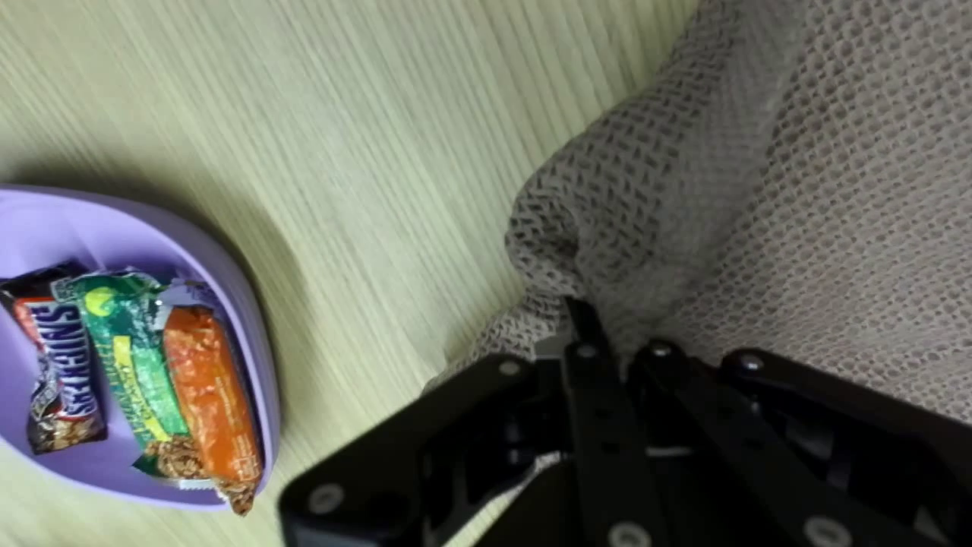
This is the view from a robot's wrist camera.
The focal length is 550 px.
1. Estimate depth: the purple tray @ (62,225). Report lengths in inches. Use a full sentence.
The purple tray @ (62,225) has a depth from the camera of 10.5 in.
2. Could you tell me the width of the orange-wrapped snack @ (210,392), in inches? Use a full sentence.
The orange-wrapped snack @ (210,392) is approximately 1.1 in in width.
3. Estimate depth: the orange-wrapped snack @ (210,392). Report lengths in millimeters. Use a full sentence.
The range from the camera to the orange-wrapped snack @ (210,392) is 244 mm.
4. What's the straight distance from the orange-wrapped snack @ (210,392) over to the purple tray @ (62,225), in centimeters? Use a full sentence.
The distance separating the orange-wrapped snack @ (210,392) and the purple tray @ (62,225) is roughly 11.4 cm.
